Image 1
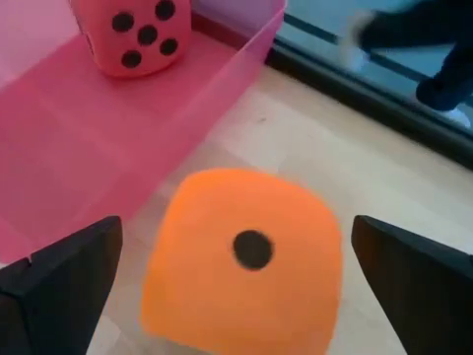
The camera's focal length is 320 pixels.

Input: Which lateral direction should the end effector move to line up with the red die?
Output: left
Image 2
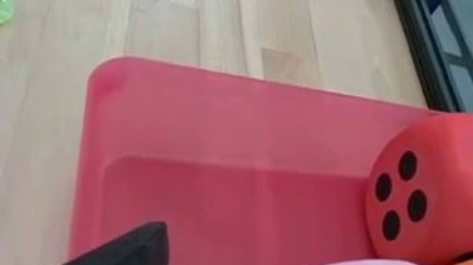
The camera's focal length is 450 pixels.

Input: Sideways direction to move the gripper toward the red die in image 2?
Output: right
